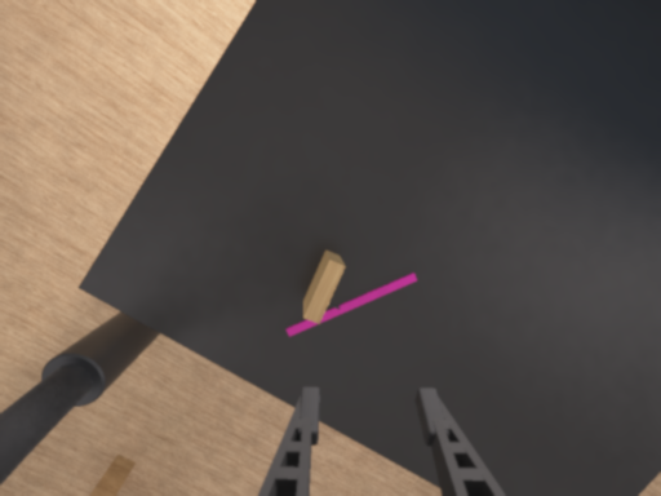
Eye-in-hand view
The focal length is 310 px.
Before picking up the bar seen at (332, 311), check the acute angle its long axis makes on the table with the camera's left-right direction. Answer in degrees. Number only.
23
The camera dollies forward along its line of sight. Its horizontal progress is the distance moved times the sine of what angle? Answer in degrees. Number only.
12
